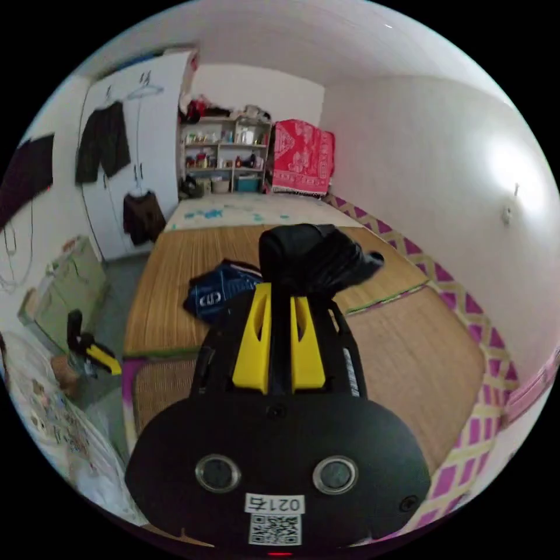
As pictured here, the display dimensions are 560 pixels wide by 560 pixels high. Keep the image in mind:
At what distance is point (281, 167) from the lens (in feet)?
6.000

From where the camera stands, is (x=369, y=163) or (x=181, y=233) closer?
(x=181, y=233)

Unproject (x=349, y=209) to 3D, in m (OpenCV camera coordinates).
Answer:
(0.906, -1.025, 1.982)

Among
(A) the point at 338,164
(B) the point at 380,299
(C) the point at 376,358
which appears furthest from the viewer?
(A) the point at 338,164

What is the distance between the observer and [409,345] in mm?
541

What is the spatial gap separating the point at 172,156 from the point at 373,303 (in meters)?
2.314

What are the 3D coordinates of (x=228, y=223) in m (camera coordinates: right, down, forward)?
(-0.413, -0.478, 1.183)

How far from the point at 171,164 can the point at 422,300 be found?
2625 mm

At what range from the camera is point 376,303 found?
2.316ft

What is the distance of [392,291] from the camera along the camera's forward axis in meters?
0.799

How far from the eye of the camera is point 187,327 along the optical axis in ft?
1.564

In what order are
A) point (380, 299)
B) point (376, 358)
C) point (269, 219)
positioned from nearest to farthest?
1. point (376, 358)
2. point (380, 299)
3. point (269, 219)

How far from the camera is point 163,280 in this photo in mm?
612

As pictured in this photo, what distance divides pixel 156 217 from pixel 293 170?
1829 millimetres

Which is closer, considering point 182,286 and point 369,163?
point 182,286

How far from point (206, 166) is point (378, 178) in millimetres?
2175

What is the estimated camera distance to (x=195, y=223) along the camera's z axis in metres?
1.115

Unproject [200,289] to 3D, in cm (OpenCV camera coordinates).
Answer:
(-29.1, 1.3, 55.2)

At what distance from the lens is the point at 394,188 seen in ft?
4.463

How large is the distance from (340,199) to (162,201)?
7.626 ft

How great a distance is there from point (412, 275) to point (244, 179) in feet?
7.601

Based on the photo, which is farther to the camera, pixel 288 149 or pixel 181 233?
pixel 288 149

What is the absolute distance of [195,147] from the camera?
154.4 centimetres
